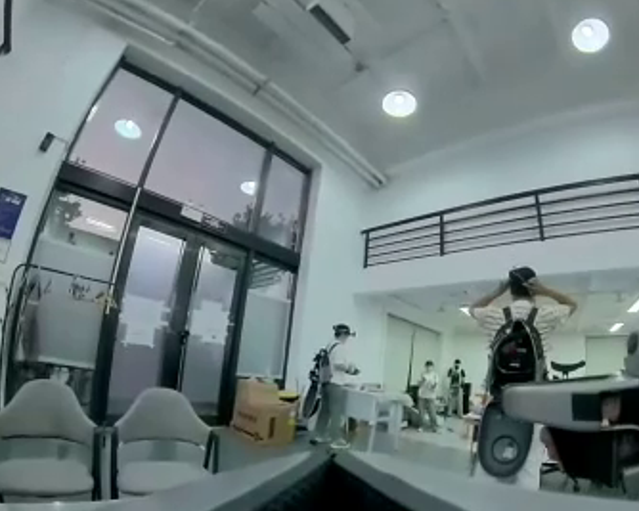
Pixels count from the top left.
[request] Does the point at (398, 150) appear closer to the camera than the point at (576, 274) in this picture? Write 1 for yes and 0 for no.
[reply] 0
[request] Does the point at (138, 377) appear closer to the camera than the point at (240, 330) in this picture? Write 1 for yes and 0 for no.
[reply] 1
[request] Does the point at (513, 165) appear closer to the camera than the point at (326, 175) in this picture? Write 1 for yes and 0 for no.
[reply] 1
